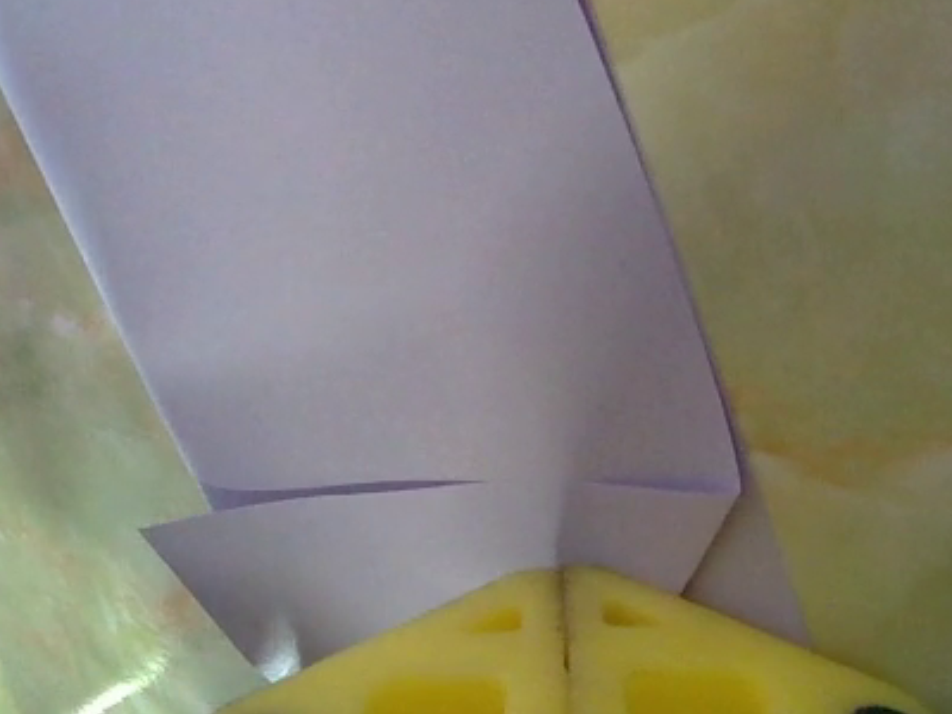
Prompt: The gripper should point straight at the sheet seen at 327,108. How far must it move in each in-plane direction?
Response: 24 mm to the left, 46 mm up

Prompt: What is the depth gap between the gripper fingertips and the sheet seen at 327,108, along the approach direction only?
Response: 22 mm

